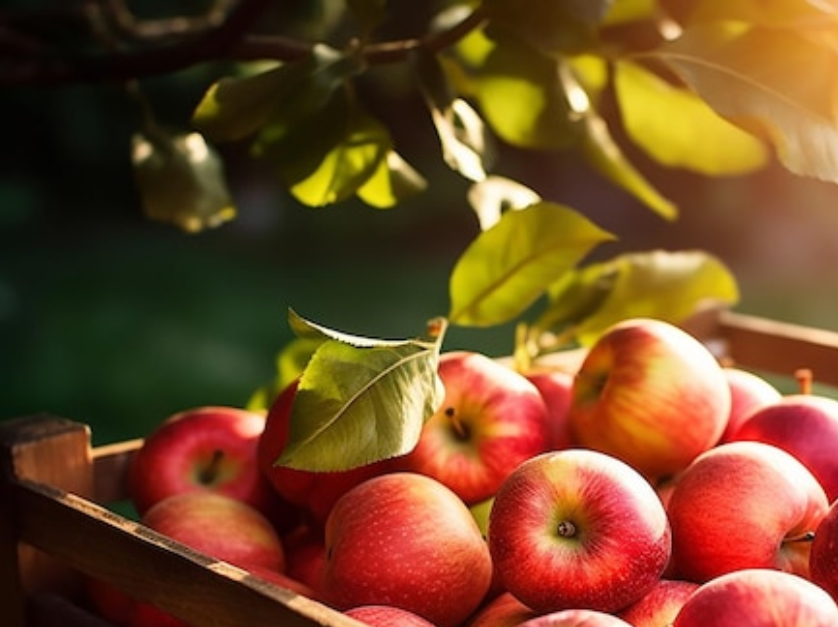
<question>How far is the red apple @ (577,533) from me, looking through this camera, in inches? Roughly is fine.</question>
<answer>37</answer>
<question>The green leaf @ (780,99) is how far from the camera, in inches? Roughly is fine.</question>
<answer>42</answer>
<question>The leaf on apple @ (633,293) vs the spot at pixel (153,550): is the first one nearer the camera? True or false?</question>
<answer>false</answer>
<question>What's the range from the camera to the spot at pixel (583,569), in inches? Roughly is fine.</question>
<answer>37</answer>
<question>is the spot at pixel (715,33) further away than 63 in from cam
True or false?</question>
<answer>false</answer>
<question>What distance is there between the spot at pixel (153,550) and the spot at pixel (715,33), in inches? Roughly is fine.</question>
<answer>13</answer>
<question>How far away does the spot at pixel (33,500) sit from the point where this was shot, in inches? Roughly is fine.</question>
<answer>39</answer>
